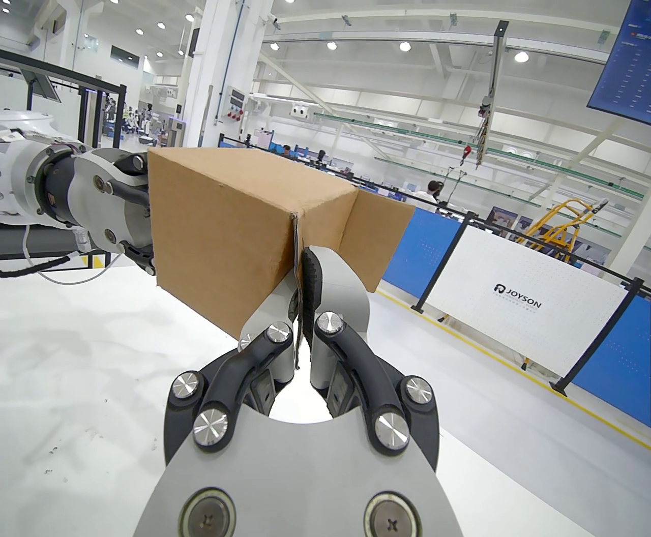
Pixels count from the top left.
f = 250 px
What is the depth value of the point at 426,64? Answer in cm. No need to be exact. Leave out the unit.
429

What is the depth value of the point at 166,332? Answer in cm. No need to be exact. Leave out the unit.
41

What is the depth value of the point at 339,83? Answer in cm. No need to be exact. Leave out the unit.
529

